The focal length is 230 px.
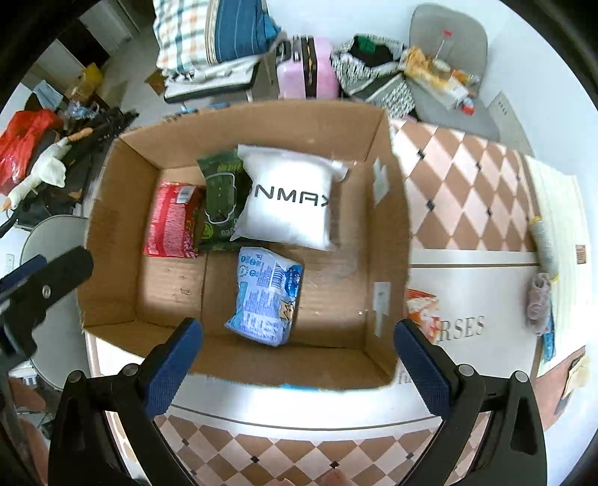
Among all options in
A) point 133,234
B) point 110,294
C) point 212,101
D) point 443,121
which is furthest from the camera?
point 212,101

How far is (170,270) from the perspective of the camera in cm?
27.0

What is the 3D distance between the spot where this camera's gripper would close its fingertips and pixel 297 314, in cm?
12.5

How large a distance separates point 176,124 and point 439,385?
30.0 cm

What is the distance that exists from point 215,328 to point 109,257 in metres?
0.17

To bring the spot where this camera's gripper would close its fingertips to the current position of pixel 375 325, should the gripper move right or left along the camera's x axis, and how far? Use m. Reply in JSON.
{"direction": "right", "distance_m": 0.074}

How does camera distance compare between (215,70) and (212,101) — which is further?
(212,101)

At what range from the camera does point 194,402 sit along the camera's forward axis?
9.80 inches

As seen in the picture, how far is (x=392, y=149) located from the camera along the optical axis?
6.67 inches

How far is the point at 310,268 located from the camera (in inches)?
10.16

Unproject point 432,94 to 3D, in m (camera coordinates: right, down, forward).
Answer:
(0.494, -0.582, 0.580)

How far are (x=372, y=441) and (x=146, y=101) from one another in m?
2.17

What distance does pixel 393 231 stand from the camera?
18.2 cm

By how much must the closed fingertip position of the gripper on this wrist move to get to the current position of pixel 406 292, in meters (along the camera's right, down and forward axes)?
(0.077, -0.008, 0.021)

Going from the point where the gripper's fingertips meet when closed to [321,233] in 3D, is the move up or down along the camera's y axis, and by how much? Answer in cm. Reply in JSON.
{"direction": "up", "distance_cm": 5.6}

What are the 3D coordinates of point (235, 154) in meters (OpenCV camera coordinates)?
(-0.072, -0.116, 0.247)

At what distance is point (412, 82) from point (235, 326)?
95.8 cm

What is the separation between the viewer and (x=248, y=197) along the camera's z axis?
0.692 ft

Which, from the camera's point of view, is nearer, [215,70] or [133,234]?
[133,234]

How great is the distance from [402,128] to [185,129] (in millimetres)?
294

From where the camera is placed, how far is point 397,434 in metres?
0.22

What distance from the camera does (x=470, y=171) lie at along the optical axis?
0.27 metres

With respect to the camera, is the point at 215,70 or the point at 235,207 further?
the point at 215,70

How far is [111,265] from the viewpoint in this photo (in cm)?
22.0

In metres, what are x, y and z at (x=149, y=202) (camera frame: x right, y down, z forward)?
(-0.220, -0.075, 0.287)

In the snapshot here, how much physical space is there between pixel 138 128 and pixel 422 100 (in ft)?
2.81

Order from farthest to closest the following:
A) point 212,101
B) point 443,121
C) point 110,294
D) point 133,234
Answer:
point 212,101 → point 443,121 → point 133,234 → point 110,294
